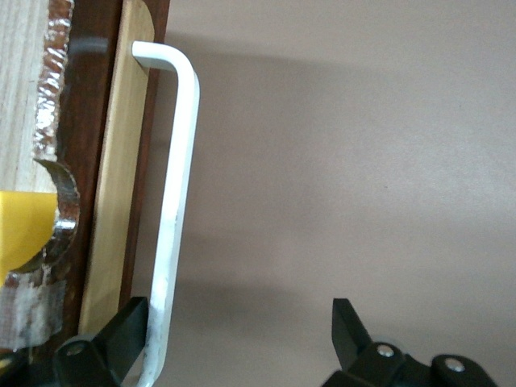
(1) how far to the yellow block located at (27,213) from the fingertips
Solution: About 10.8 cm.
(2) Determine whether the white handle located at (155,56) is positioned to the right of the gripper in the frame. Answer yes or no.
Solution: No.
